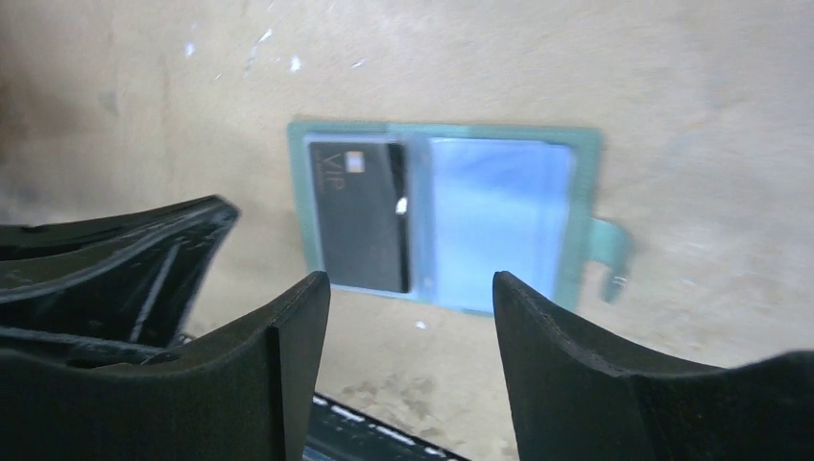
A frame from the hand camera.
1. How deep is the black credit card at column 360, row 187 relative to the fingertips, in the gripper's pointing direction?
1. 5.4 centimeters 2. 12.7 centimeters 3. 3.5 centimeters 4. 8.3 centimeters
4
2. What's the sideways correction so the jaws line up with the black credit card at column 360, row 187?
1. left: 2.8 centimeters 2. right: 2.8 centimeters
1
